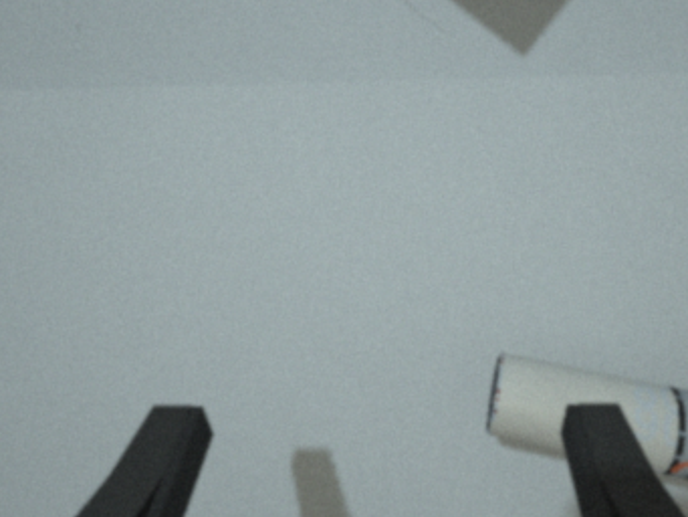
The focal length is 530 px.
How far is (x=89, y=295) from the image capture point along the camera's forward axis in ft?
0.584

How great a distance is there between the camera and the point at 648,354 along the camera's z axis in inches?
5.25

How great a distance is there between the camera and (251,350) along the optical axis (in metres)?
0.165

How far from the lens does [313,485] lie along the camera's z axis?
16.5 centimetres

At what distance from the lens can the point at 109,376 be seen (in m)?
0.180

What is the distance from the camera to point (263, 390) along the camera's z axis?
16.6 centimetres

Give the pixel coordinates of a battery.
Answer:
(660, 423)

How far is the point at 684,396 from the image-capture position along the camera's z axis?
0.120m
